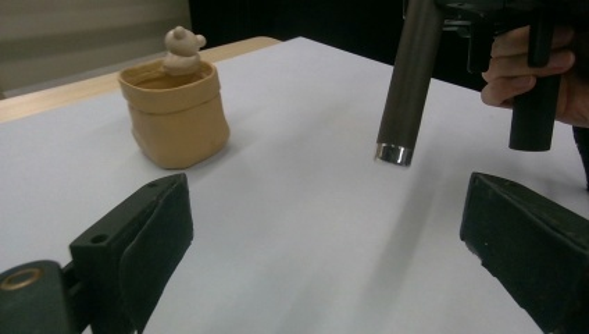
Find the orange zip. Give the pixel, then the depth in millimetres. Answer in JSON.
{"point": null, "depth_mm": null}
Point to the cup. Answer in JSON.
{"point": [177, 116]}
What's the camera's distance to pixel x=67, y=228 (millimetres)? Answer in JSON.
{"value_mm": 206}
